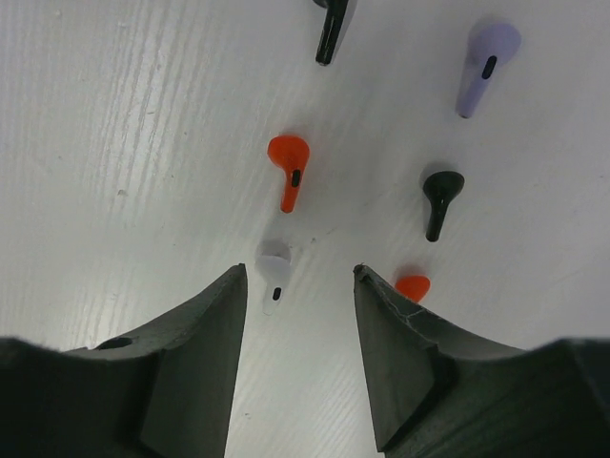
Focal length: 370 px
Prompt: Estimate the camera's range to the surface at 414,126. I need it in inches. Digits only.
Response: 5.9

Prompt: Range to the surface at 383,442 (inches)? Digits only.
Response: 3.8

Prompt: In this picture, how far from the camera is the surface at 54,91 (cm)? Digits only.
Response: 13.9

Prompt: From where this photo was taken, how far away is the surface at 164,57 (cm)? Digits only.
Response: 13.6

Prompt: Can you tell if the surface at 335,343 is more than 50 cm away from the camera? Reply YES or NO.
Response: NO

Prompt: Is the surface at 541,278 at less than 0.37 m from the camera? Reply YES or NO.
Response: YES

